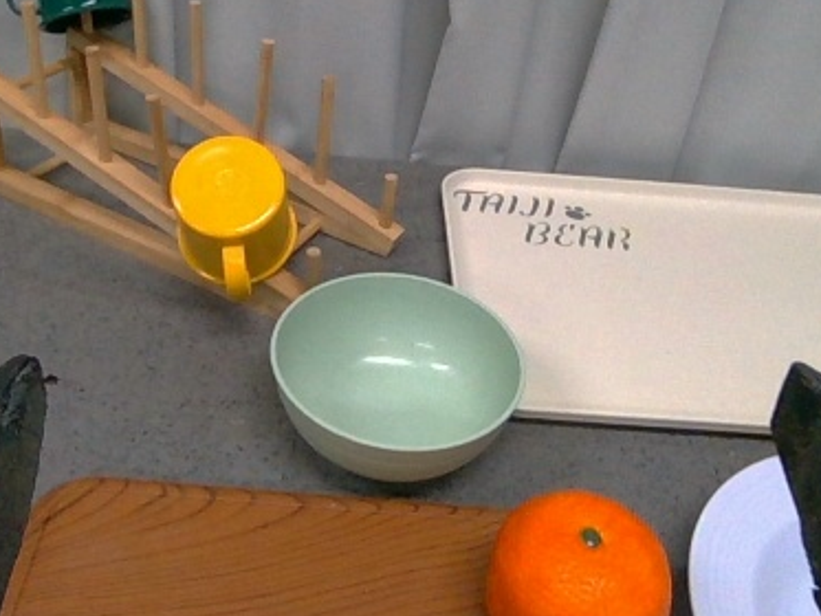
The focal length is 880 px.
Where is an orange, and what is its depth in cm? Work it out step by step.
Location: (577, 568)
Opposite edges: (487, 592), (670, 592)
Span in pixels = 670 − 487 = 183 px
Physical span ≈ 7.2 cm
Depth = focal length × physical span ÷ span in pixels = 880 × 7.2 ÷ 183 = 34.6 cm
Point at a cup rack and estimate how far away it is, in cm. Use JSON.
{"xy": [133, 170], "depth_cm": 59.9}
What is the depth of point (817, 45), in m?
0.684
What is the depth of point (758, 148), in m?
0.740
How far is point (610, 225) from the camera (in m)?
0.705
